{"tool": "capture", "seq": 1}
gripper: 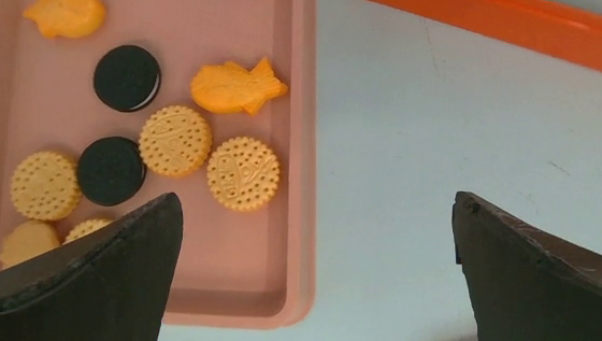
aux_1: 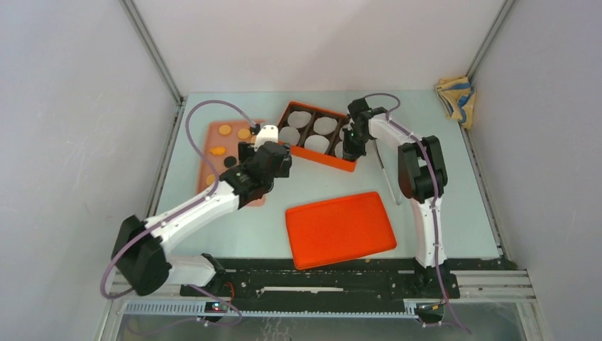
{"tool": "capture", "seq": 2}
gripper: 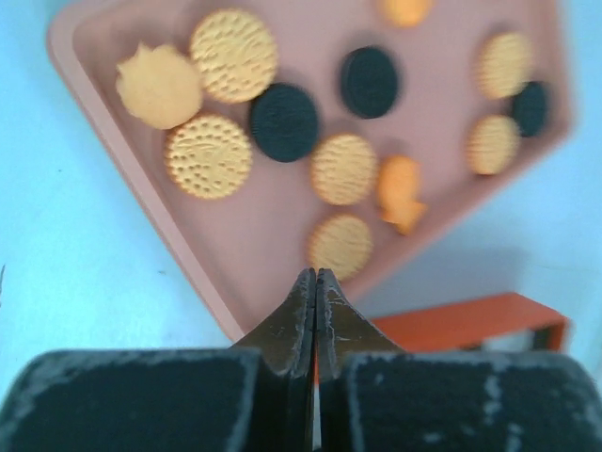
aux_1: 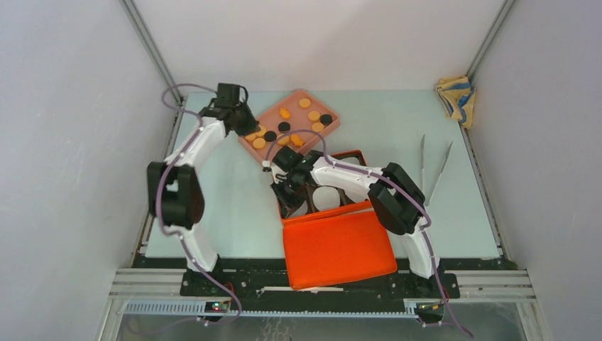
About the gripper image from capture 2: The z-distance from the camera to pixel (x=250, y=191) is 25.3 cm.
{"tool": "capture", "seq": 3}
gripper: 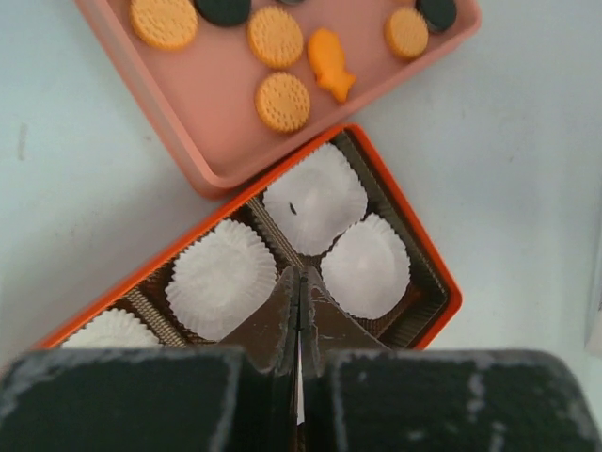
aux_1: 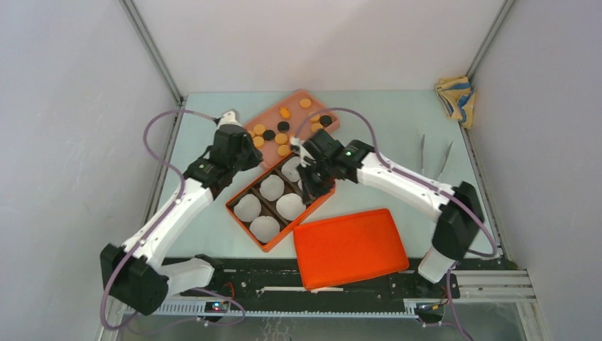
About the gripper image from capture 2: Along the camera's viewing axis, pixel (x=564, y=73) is 33.1 cm out.
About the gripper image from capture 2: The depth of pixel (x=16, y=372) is 24.1 cm.
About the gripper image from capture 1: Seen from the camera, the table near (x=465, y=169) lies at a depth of 30.3 cm.
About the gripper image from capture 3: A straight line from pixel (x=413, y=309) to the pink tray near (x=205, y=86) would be 27.5 cm long.
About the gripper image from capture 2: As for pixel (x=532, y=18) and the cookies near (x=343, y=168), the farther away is pixel (x=532, y=18).
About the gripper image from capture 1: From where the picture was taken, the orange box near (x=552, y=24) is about 26.9 cm away.
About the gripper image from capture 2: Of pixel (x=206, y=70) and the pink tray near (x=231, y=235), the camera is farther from the pink tray near (x=231, y=235).
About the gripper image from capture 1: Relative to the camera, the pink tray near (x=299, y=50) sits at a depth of 29.3 cm.
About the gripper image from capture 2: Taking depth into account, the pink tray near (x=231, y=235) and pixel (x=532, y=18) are 29.4 cm apart.
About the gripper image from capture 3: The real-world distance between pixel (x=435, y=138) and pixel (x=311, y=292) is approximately 37.1 cm.
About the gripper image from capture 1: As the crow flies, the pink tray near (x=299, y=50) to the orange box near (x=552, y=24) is 15.6 cm.
